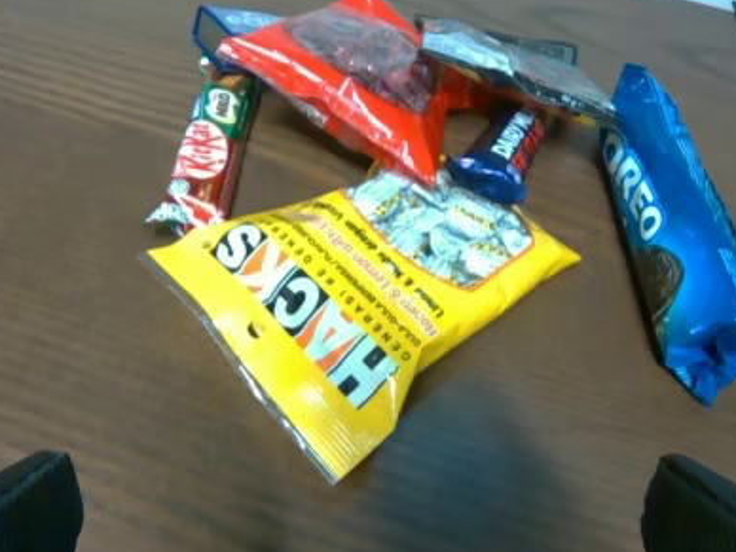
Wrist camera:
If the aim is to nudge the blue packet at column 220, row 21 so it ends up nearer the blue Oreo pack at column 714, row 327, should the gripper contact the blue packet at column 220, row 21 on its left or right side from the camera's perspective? Left
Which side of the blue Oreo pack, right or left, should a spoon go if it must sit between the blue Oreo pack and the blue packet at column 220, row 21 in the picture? Left
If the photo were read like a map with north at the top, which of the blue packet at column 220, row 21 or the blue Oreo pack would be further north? The blue packet
